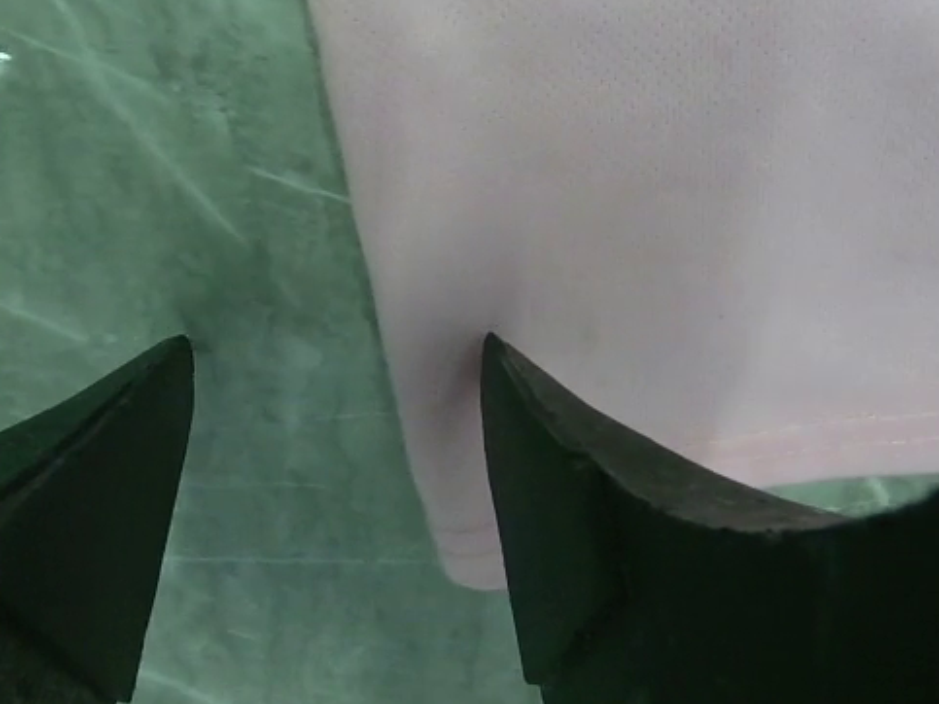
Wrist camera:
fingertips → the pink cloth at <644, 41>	0.080 m.
